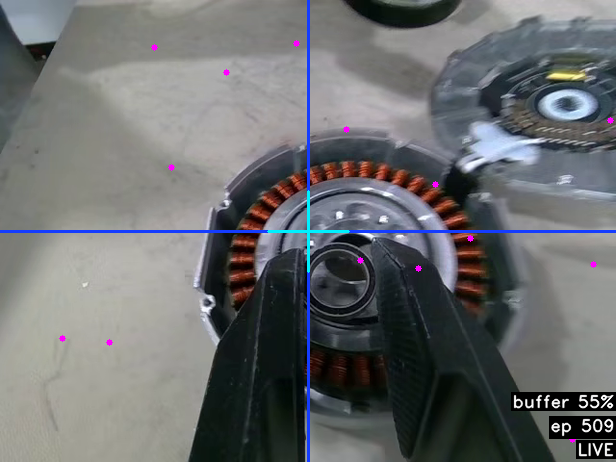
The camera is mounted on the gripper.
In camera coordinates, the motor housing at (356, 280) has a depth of 11 cm.
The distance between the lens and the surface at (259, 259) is 12 cm.
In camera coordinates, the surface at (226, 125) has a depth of 19 cm.
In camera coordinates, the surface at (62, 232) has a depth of 16 cm.
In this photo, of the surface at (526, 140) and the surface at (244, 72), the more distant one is the surface at (244, 72).
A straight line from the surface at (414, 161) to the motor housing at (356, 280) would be 5 cm long.
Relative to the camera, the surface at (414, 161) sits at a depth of 14 cm.
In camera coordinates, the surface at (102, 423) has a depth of 12 cm.
